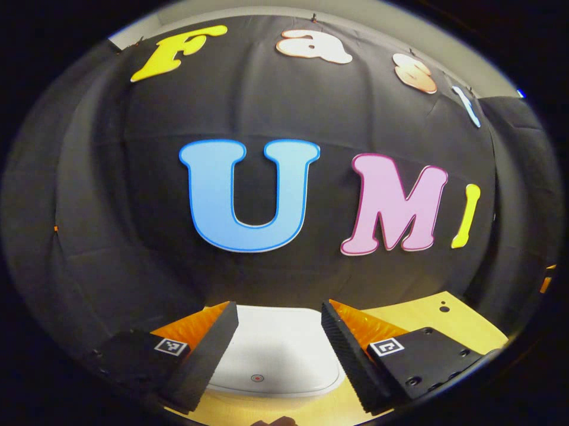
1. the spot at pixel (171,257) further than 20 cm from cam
Yes
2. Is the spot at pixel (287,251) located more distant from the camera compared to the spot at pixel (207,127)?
Yes
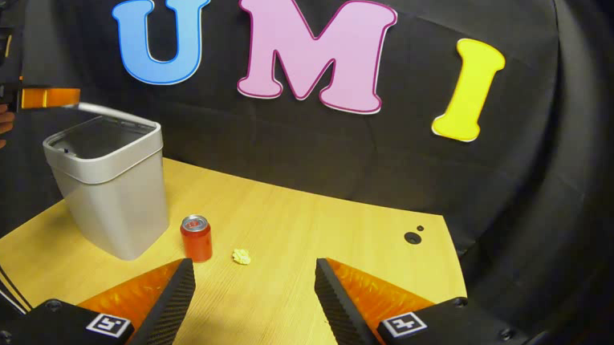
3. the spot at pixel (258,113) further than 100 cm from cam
No
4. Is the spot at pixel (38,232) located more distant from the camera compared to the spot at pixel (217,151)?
No
